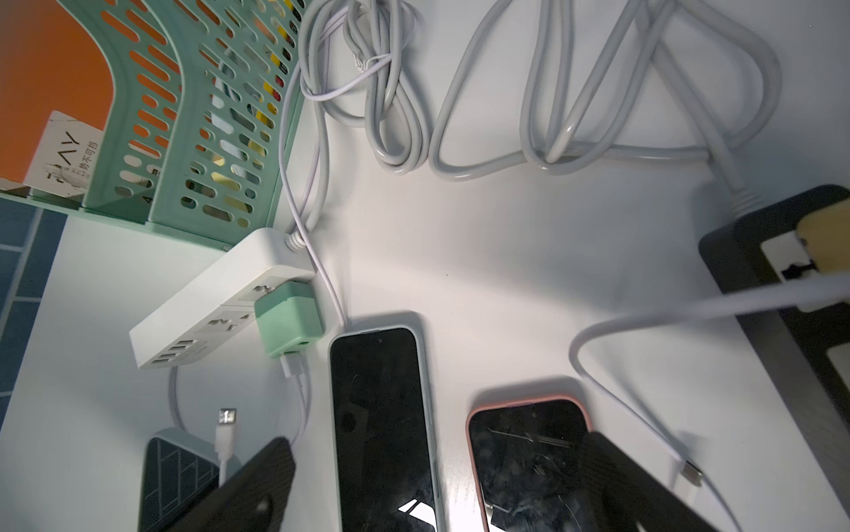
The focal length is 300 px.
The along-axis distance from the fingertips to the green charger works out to 12 cm.
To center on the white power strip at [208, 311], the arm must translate left.
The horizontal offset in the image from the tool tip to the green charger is 11 cm left.
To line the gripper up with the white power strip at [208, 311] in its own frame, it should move 17 cm left and 4 cm down.
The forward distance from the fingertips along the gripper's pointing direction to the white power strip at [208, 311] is 12 cm.
